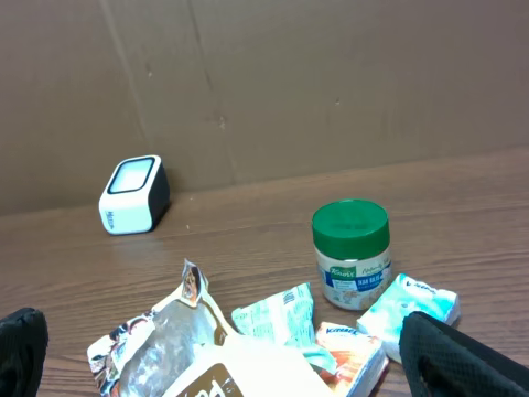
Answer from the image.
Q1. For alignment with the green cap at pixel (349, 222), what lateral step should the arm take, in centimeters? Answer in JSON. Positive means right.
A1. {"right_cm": 10}

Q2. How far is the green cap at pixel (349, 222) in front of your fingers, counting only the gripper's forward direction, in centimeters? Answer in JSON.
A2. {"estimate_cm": 21}

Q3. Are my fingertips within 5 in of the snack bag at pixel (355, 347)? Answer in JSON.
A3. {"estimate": false}

